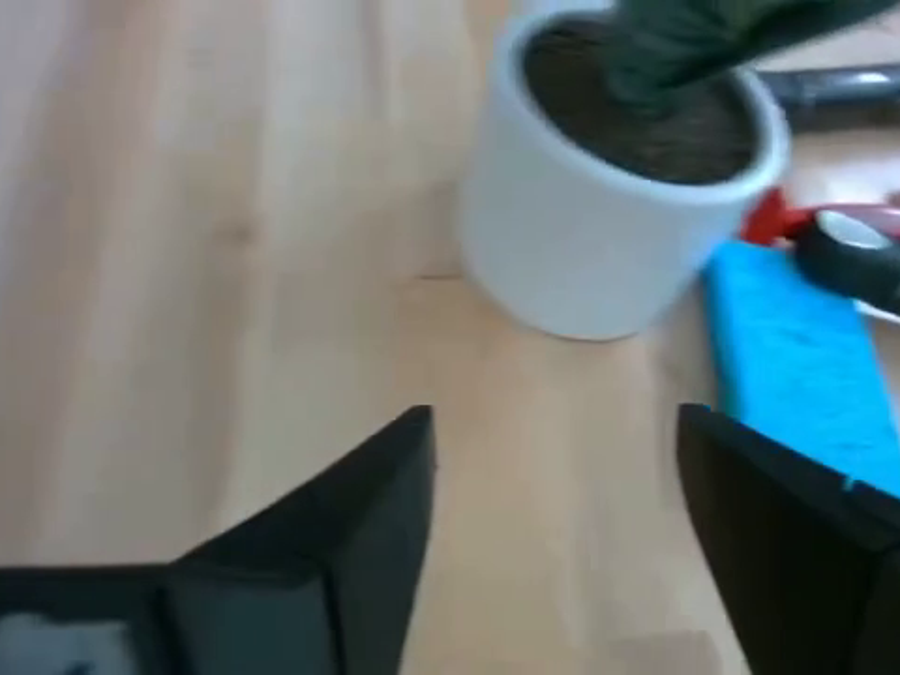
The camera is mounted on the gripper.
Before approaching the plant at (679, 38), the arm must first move 3.1 cm to the right and 7.2 cm up.
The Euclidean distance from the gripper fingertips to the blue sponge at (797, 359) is 14.6 cm.
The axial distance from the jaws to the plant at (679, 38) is 7.3 cm.
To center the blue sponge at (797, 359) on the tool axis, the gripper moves 9.3 cm to the right and 3.0 cm down.
